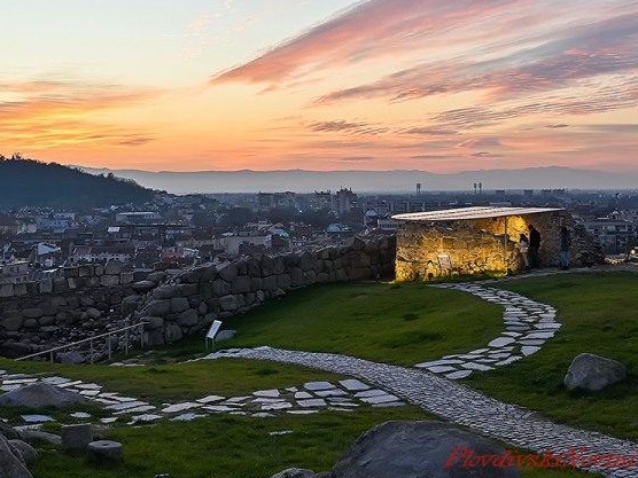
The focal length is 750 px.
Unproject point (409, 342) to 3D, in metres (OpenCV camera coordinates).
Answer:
(1.60, 1.84, 13.37)

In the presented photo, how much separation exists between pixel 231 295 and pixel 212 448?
1266cm

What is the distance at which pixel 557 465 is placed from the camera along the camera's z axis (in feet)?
22.3

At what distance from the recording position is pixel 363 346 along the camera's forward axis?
1358 centimetres

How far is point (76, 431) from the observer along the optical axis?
6.82m

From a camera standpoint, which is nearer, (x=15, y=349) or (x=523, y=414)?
(x=523, y=414)

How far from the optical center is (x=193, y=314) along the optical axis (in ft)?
62.3

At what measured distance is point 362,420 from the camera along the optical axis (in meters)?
8.59

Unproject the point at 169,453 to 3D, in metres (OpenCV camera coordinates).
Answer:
(-1.41, 2.02, 7.03)

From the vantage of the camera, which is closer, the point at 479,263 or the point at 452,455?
the point at 452,455

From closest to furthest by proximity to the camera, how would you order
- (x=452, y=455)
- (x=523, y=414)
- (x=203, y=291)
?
(x=452, y=455)
(x=523, y=414)
(x=203, y=291)

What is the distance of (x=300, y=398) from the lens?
10.0 m

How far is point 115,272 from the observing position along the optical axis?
21.0 m

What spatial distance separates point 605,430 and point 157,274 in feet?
51.5

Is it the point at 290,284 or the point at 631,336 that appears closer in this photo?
the point at 631,336

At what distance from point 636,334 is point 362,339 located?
485 centimetres

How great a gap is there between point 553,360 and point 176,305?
10.5 meters

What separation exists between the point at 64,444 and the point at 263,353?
25.0 feet

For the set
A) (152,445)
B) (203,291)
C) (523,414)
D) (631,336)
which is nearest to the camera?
(152,445)

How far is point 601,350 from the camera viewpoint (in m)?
11.0

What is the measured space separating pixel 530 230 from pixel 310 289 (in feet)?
23.7

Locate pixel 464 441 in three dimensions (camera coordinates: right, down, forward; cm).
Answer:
(97, 137, 505)

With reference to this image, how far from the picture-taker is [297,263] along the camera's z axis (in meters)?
21.6
